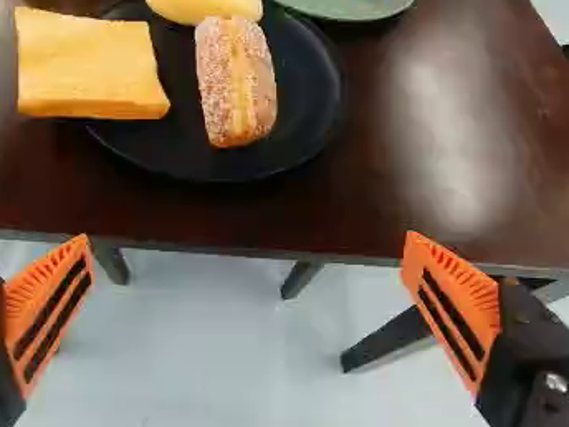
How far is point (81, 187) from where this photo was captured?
0.276 meters

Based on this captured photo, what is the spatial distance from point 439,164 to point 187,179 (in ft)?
0.717

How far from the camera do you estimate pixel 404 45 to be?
0.431 metres

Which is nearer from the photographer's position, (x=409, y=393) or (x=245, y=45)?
(x=245, y=45)

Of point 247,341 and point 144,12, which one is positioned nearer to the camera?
point 144,12

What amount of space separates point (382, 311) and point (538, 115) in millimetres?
685

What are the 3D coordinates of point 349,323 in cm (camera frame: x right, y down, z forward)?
(15.0, 25.3, 98.1)

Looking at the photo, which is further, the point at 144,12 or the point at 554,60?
the point at 554,60

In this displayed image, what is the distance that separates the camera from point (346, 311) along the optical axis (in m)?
0.992

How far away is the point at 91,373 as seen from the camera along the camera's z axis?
798mm

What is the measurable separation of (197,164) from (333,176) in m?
0.111

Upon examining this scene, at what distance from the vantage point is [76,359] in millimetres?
801

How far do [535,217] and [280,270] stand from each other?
2.295 ft

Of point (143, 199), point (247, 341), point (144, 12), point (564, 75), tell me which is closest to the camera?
point (143, 199)

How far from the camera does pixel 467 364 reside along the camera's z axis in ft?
0.468

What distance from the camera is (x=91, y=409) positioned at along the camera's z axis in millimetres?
770

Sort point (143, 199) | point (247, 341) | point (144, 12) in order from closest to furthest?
point (143, 199)
point (144, 12)
point (247, 341)

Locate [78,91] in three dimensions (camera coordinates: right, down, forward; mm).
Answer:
(-153, -90, 273)

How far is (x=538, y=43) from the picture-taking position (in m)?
0.487

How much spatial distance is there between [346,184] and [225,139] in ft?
0.348

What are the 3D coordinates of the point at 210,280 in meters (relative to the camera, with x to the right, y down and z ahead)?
(-0.175, 0.155, 0.944)

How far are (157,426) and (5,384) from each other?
0.779 meters

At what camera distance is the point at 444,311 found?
0.512 feet
